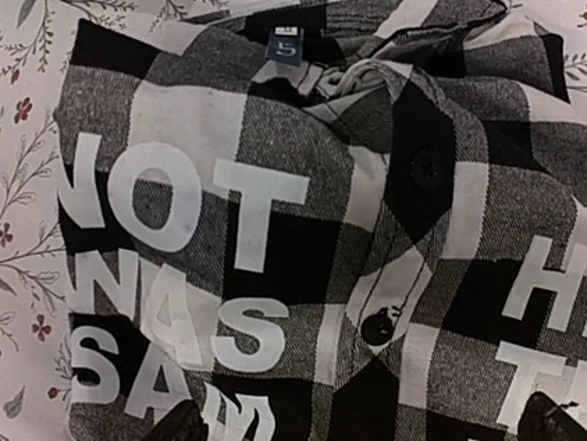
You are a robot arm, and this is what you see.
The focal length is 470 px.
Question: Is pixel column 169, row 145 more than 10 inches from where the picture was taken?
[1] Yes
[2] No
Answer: [2]

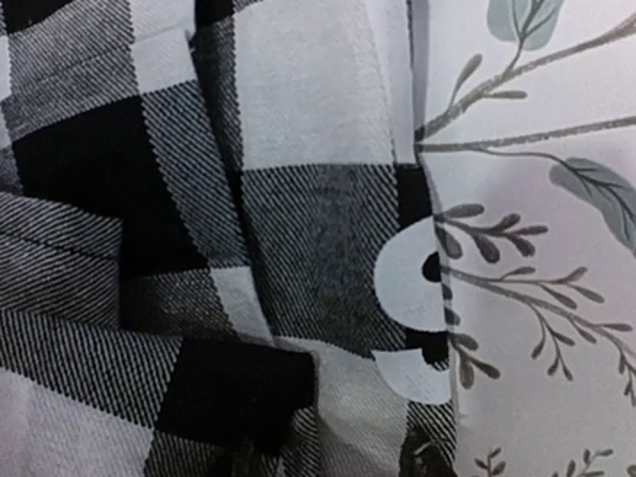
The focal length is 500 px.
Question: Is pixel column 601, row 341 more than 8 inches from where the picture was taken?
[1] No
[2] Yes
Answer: [1]

